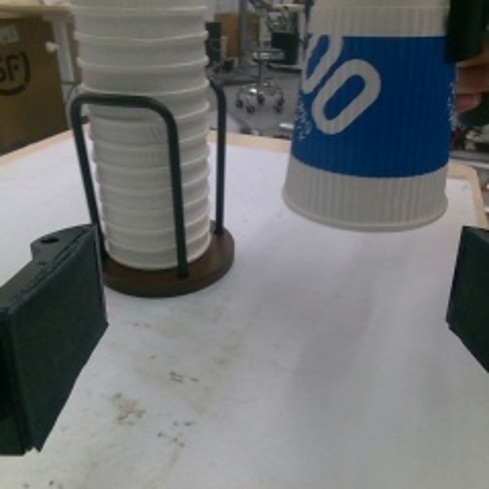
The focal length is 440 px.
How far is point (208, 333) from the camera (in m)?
0.27
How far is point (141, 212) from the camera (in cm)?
28.4
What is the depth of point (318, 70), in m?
0.18
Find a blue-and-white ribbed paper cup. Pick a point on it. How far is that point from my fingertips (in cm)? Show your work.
Where the fingertips would meet: pixel (274, 273), depth: about 11.4 cm
Blue-and-white ribbed paper cup: pixel (371, 125), depth: about 17.2 cm
Ahead = object depth - fingertip depth = 17.2 - 11.4 = 5.8 cm
Right of the fingertips: about 4.3 cm
Down from the fingertips: about -5.4 cm
Distance = sqrt(ahead^2 + right^2 + down^2) = sqrt(5.8^2 + 4.3^2 + (-5.4)^2) = 9.0 cm
